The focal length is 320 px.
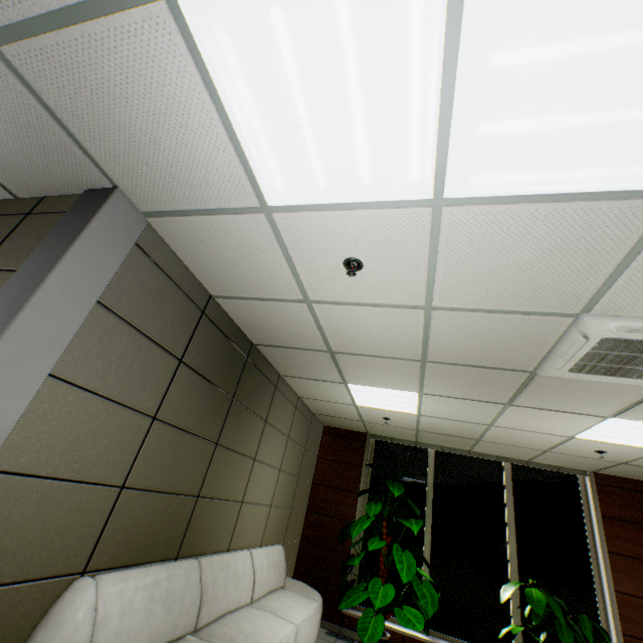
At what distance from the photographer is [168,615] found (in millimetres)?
2492

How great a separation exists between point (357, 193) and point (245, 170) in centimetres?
63

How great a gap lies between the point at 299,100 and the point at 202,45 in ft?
1.40

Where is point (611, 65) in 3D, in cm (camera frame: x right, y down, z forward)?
(98, -87, 109)

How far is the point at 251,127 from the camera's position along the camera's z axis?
1.55 m

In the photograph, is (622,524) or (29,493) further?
(622,524)

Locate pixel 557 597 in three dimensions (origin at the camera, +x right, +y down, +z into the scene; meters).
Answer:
(3.49, 4.08, 4.76)

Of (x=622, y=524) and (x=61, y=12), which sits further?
(x=622, y=524)

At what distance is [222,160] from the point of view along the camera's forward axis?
68.7 inches

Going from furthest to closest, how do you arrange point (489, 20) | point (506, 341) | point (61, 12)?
1. point (506, 341)
2. point (61, 12)
3. point (489, 20)

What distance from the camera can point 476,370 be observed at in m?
3.26

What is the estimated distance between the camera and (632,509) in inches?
211

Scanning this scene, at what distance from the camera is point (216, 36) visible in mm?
1260

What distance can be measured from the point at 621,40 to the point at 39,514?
332 cm

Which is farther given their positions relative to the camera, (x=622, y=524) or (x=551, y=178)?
(x=622, y=524)

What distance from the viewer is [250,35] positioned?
48.6 inches

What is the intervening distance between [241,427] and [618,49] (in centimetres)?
401

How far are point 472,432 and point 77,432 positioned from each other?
521 centimetres

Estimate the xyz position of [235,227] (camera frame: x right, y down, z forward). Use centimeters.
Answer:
(-58, -64, 219)

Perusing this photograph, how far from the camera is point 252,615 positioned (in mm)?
3402

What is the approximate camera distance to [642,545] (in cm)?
512

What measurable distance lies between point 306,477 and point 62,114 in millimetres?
6327

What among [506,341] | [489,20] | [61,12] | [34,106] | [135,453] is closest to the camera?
[489,20]
